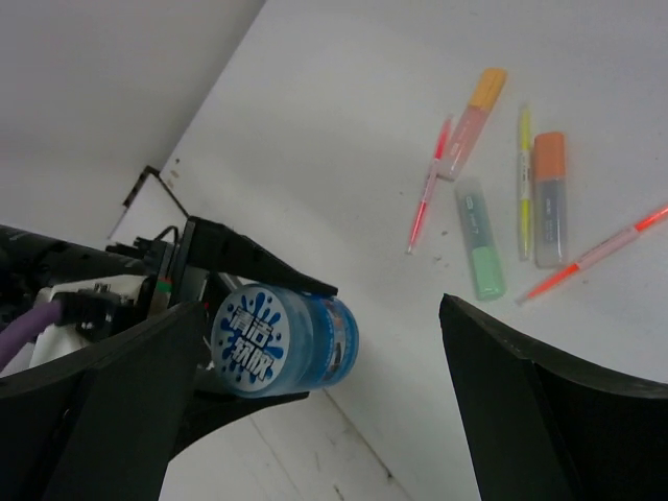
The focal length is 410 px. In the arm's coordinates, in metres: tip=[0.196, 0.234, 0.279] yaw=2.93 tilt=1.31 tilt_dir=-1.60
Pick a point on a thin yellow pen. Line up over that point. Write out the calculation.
Thin yellow pen: pixel (525, 229)
Where the gripper would land: (503, 367)
Error right in the image ≈ 0.039 m
Error up in the image ≈ 0.114 m
Image right, in the arm's axes = (cos(yaw), sin(yaw)) = (cos(2.93), sin(2.93)) = (-0.978, 0.210)
Image up, in the arm's axes = (-sin(yaw), cos(yaw)) = (-0.210, -0.978)
Move = error right × image right + error up × image up = 0.039 × (-0.978, 0.210) + 0.114 × (-0.210, -0.978) = (-0.062, -0.103) m
Goal = tip + move = (0.196, 0.234) + (-0.062, -0.103) = (0.134, 0.131) m
Length of the move = √((-0.062)² + (-0.103)²) = 0.120 m
Lined up already (within 0.02 m)? 0.120 ≥ 0.02, so no
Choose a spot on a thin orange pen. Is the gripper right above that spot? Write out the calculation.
Thin orange pen: pixel (432, 174)
Where the gripper would land: (503, 367)
Error right in the image ≈ -0.036 m
Error up in the image ≈ 0.192 m
Image right, in the arm's axes = (cos(yaw), sin(yaw)) = (cos(2.93), sin(2.93)) = (-0.978, 0.210)
Image up, in the arm's axes = (-sin(yaw), cos(yaw)) = (-0.210, -0.978)
Move = error right × image right + error up × image up = -0.036 × (-0.978, 0.210) + 0.192 × (-0.210, -0.978) = (-0.005, -0.195) m
Goal = tip + move = (0.196, 0.234) + (-0.005, -0.195) = (0.191, 0.039) m
Length of the move = √((-0.005)² + (-0.195)²) = 0.195 m
Lined up (within 0.02 m)? 0.195 ≥ 0.02, so no
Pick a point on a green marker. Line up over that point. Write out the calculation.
Green marker: pixel (485, 263)
Where the gripper would land: (503, 367)
Error right in the image ≈ 0.003 m
Error up in the image ≈ 0.088 m
Image right, in the arm's axes = (cos(yaw), sin(yaw)) = (cos(2.93), sin(2.93)) = (-0.978, 0.210)
Image up, in the arm's axes = (-sin(yaw), cos(yaw)) = (-0.210, -0.978)
Move = error right × image right + error up × image up = 0.003 × (-0.978, 0.210) + 0.088 × (-0.210, -0.978) = (-0.021, -0.085) m
Goal = tip + move = (0.196, 0.234) + (-0.021, -0.085) = (0.175, 0.149) m
Length of the move = √((-0.021)² + (-0.085)²) = 0.088 m
Lined up already (within 0.02 m)? 0.088 ≥ 0.02, so no
